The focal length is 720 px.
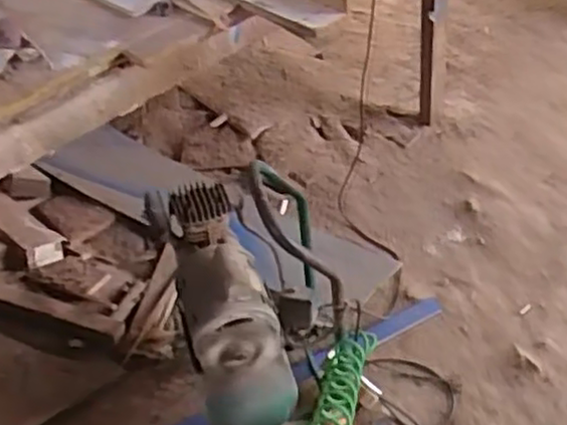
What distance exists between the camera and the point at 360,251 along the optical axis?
1.935 meters

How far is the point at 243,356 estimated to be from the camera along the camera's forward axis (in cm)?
135.2

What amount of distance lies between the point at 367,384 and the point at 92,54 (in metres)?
0.914

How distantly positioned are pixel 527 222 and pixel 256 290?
0.985 m

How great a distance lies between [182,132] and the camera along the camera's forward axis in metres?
2.288

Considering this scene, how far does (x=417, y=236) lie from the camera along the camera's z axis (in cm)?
203.2

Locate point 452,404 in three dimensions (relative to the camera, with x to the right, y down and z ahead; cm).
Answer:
(40.0, 45.2, 163.1)

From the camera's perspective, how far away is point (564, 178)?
206.8 centimetres

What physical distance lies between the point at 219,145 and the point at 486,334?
98.3 cm

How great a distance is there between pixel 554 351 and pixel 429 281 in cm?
39.1

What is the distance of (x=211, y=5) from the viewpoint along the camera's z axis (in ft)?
4.492

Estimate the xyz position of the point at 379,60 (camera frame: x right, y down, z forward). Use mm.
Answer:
(360, -555, 2611)

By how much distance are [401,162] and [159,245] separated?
0.758m

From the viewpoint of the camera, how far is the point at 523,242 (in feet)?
6.403

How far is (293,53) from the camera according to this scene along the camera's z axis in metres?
2.451

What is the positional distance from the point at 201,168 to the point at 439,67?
2.562 ft

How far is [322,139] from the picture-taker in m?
2.245

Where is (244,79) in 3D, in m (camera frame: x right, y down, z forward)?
(-0.110, -0.425, 2.365)
